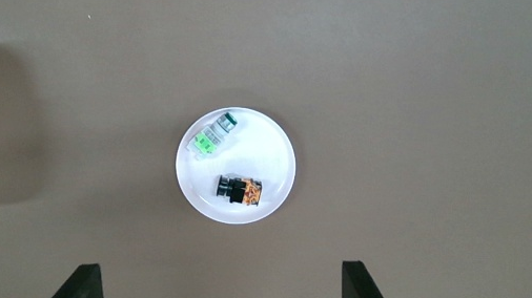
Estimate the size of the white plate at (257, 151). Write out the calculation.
Physical size: about 18.3 cm
Opposite edges: (194, 124), (277, 207)
Apparent size = sqrt((277 - 194)^2 + (207 - 124)^2) = 117 px
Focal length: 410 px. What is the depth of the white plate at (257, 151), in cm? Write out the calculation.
Distance from the camera = focal length * physical size / apparent size = 410 * 18.3 / 117 = 64.1 cm
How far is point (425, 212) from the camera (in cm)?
64.7
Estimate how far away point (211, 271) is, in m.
0.671
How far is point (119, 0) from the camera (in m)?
0.616
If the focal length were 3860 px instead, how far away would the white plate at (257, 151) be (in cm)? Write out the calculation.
Distance from the camera = focal length * physical size / apparent size = 3860 * 18.3 / 117 = 603.7 cm
